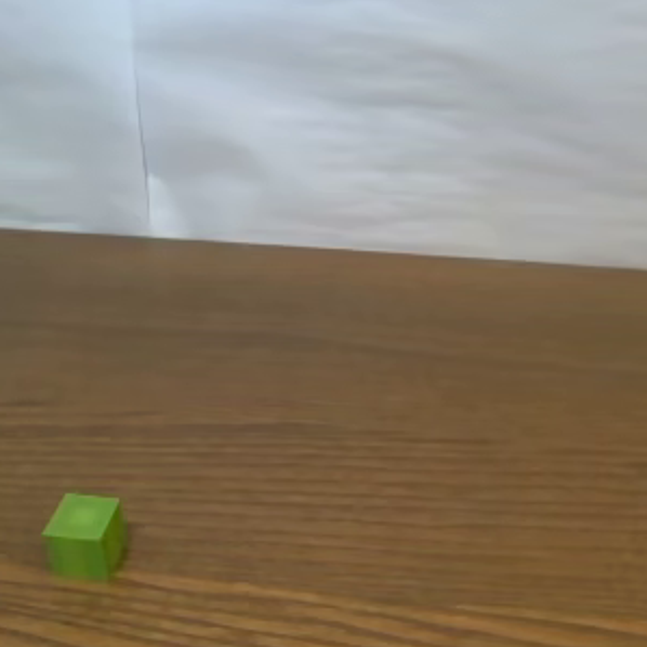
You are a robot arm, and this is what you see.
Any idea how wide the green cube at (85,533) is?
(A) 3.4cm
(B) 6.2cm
A
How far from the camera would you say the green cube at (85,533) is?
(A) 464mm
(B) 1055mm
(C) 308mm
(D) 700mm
C
